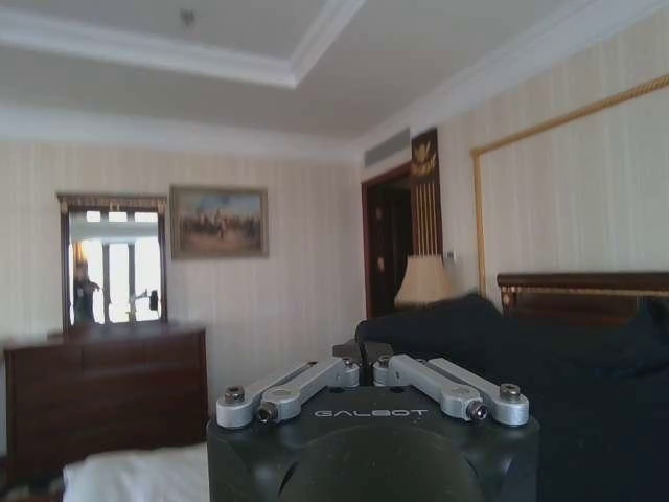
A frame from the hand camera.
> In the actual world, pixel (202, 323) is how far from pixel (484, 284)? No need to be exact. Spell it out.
Seven feet
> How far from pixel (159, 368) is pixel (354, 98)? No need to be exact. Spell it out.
Eight feet
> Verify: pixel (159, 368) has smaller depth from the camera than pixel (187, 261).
Yes
